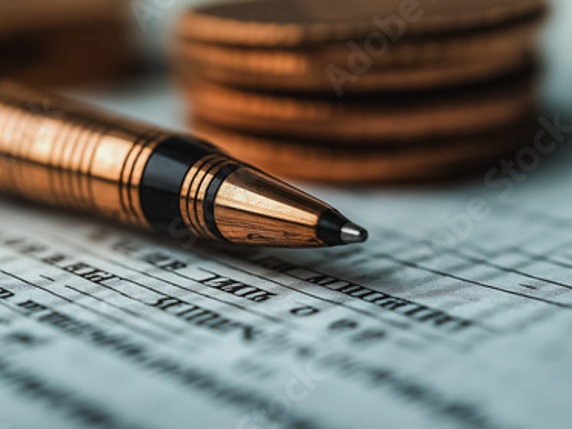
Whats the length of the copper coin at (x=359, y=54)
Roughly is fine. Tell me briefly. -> Roughly 0.02 m.
